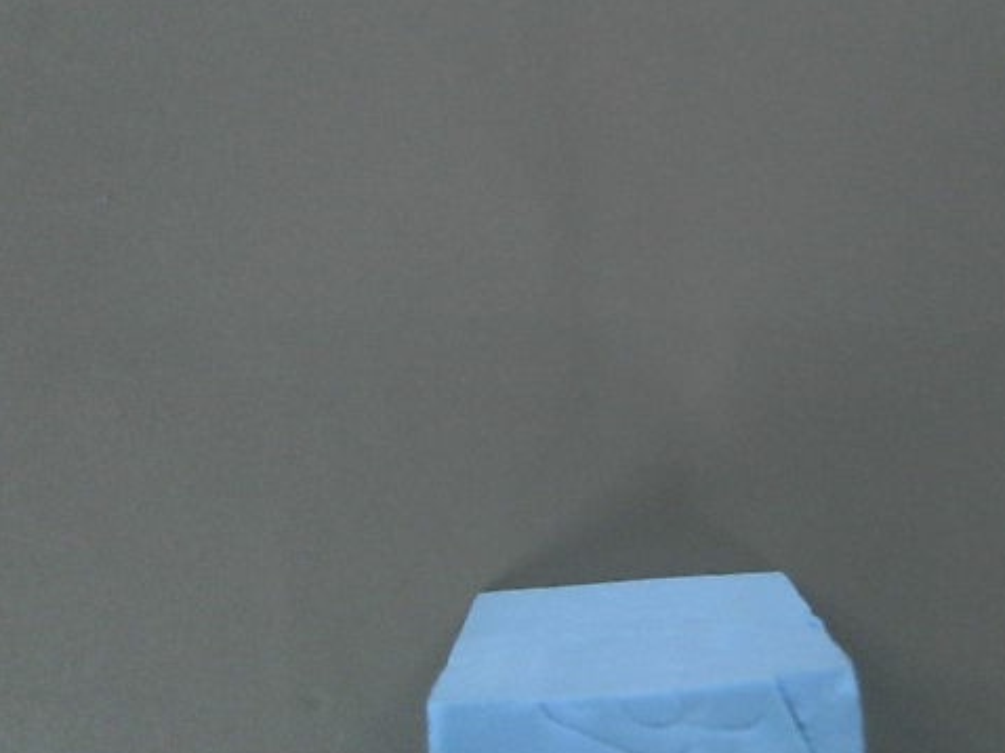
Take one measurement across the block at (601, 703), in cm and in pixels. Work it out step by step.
Physical size ≈ 6.2 cm
Endpoints: (429, 703), (858, 703)
Size in pixels = 858 − 429 = 429 px
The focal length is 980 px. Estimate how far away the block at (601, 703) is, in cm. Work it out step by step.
Distance = focal length × physical size / size in pixels = 980 × 6.2 / 429 = 14.2 cm
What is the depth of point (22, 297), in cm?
20.1
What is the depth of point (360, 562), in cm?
20.2
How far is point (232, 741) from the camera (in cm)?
20.2
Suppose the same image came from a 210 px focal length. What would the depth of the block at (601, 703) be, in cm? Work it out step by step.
Distance = focal length × physical size / size in pixels = 210 × 6.2 / 429 = 3.0 cm
